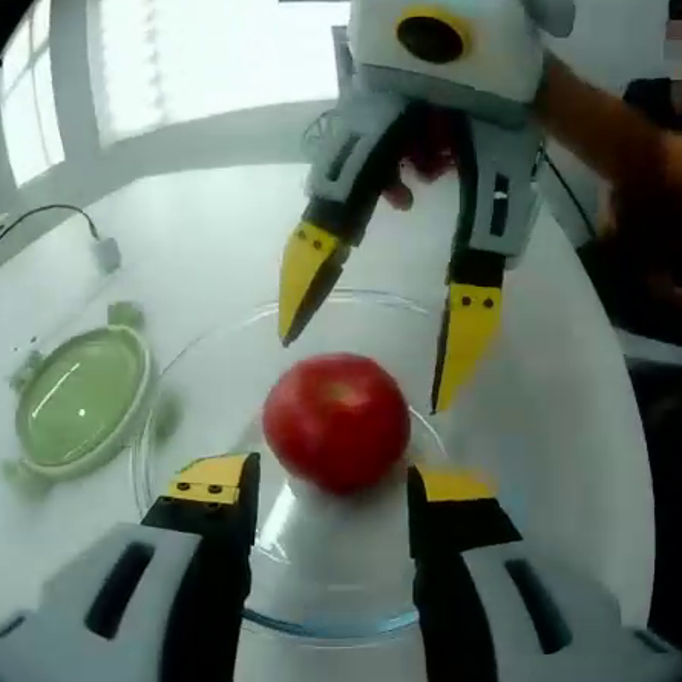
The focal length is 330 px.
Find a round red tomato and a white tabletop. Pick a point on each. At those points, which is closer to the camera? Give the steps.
Round red tomato: pixel (336, 422), depth ~ 12.3 cm
White tabletop: pixel (221, 259), depth ~ 35.6 cm
Depths: 12.3 < 35.6
Closer to the camera: round red tomato
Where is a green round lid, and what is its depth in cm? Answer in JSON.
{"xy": [77, 405], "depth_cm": 18.9}
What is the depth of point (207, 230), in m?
0.433
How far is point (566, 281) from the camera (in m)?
0.300
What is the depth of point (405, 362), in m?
0.226
